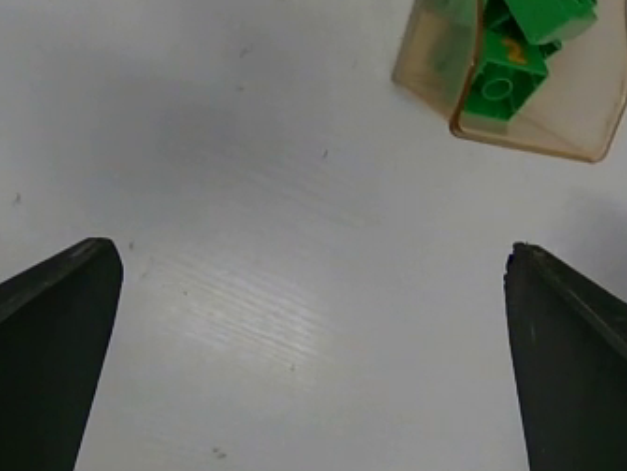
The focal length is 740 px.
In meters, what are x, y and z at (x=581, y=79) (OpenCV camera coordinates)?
(0.124, -0.073, 0.334)

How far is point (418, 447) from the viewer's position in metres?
0.442

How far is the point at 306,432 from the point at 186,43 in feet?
0.727

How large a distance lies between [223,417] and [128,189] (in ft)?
0.449

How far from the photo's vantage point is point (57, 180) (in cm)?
30.2

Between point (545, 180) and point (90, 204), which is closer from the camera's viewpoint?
point (90, 204)

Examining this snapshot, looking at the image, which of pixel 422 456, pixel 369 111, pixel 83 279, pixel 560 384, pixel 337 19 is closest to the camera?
pixel 560 384

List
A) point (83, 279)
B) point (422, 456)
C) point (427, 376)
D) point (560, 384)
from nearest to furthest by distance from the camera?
point (560, 384), point (83, 279), point (427, 376), point (422, 456)

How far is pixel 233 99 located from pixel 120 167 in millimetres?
55

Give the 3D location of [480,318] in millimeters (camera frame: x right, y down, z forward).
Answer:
(93, 46, 413)

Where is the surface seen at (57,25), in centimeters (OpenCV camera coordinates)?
(-9.8, -8.0, 27.5)

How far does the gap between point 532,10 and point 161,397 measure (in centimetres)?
24.7

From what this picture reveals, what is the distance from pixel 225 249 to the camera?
13.45 inches

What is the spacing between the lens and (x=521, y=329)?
133 mm

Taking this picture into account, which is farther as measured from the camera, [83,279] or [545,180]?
[545,180]

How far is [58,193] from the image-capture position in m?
0.305

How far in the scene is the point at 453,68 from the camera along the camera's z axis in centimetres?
28.0

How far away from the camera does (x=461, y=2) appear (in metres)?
0.282

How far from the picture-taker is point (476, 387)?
1.432ft

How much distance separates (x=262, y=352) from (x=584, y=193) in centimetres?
19.4

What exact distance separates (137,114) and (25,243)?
0.072 metres

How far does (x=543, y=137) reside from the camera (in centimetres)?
31.3

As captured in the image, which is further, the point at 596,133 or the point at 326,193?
the point at 326,193
